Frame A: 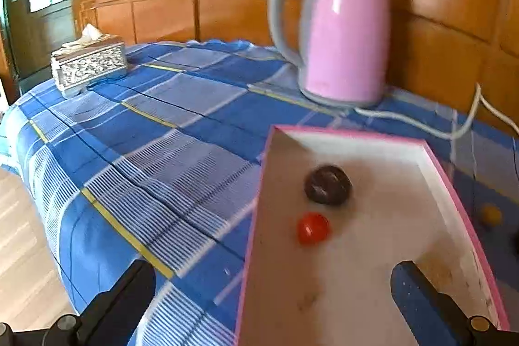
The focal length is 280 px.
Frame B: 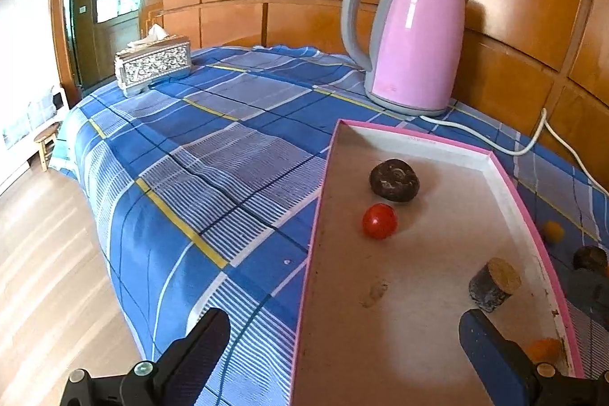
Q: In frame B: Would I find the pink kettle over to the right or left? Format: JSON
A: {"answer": "right"}
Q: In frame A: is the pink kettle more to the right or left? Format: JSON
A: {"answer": "right"}
